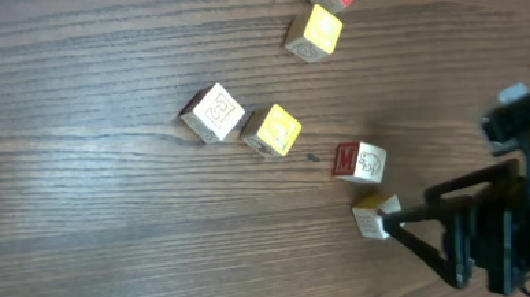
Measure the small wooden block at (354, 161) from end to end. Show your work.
Real size: about 4.2 cm
Edge pixels: (335, 158), (384, 166)
Size in the image = sqrt((384 - 335)^2 + (166 - 158)^2) = 50 px
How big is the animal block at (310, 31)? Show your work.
Real size: about 4.0 cm
Edge pixels: (294, 21), (335, 48)
Size in the image = sqrt((335 - 294)^2 + (48 - 21)^2) = 49 px
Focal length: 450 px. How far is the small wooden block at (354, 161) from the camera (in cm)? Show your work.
Depth = focal length * real size / size in the image = 450 * 4.2 / 50 = 37.8 cm
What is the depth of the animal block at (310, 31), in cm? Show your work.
Depth = focal length * real size / size in the image = 450 * 4.0 / 49 = 36.7 cm
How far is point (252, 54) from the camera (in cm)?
35.9
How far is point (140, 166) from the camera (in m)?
0.33
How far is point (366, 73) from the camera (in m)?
0.41
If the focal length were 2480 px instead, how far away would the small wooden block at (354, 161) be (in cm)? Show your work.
Depth = focal length * real size / size in the image = 2480 * 4.2 / 50 = 208.3 cm
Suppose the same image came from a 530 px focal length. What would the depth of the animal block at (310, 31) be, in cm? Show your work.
Depth = focal length * real size / size in the image = 530 * 4.0 / 49 = 43.3 cm
